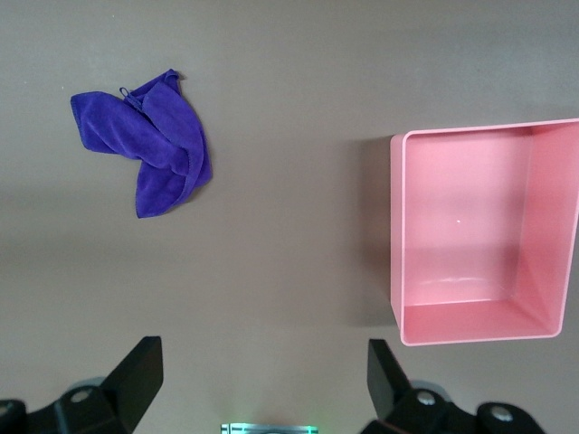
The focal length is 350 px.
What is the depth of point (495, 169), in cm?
55.9
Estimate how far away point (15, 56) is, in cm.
52.4
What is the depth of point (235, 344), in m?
0.657
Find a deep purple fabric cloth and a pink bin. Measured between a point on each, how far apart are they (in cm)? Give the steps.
Deep purple fabric cloth: pixel (151, 127), depth ≈ 52.1 cm
Pink bin: pixel (485, 196), depth ≈ 57.1 cm
Offset across the image ≈ 53.7 cm
Depth offset = 57.1 - 52.1 = 5.0 cm
Total distance = sqrt(offset across the image^2 + depth offset^2) = sqrt(53.7^2 + 5.0^2) = 53.9 cm
